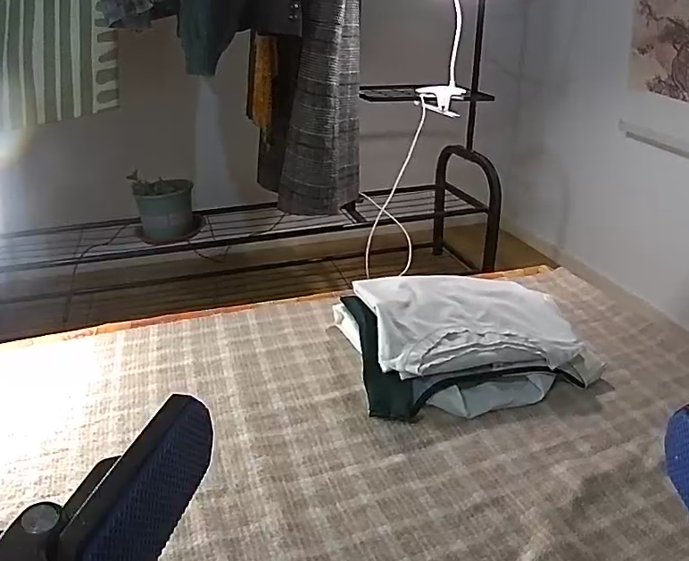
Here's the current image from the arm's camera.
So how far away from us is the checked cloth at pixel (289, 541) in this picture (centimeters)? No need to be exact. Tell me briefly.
The range from the camera to the checked cloth at pixel (289, 541) is 42 centimeters.

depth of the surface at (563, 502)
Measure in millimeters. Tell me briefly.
The distance from the camera to the surface at (563, 502) is 429 millimeters.

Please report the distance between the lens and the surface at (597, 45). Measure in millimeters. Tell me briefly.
From the viewpoint of this photo, the surface at (597, 45) is 1302 millimeters away.

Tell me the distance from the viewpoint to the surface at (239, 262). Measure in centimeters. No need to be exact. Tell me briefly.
The camera is separated from the surface at (239, 262) by 160 centimeters.

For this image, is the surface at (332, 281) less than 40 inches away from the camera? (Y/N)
N

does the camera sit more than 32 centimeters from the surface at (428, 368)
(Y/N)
Y

